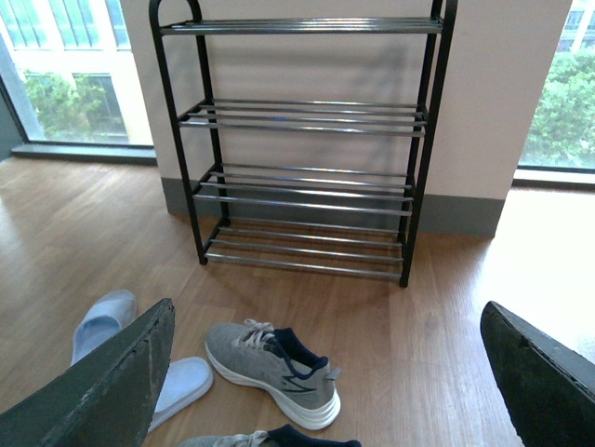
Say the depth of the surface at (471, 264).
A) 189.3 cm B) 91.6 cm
B)
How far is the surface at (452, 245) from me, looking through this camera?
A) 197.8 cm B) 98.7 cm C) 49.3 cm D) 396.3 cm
B)
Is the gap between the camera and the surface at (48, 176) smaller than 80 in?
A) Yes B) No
A)
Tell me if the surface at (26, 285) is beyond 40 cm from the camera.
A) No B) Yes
B)
